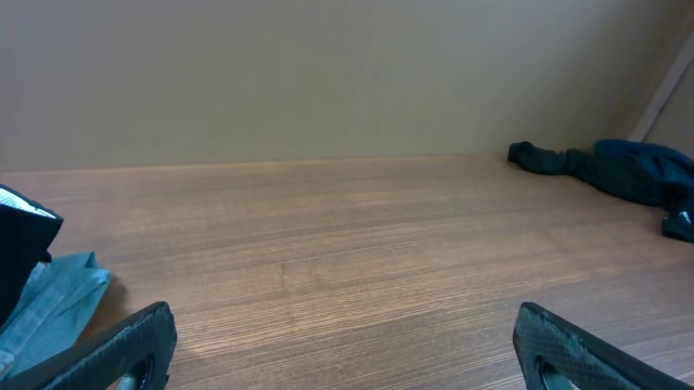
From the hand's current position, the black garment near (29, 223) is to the left.
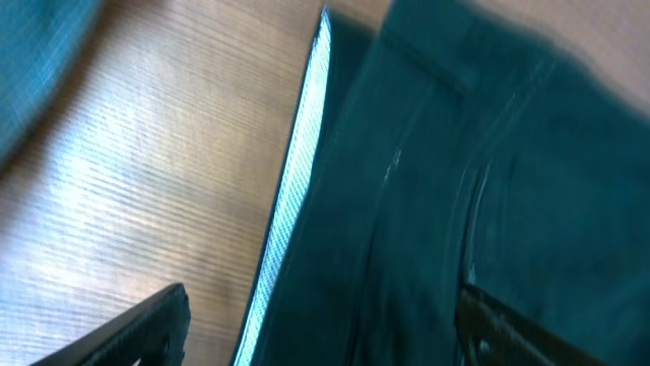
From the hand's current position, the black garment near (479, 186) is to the right.
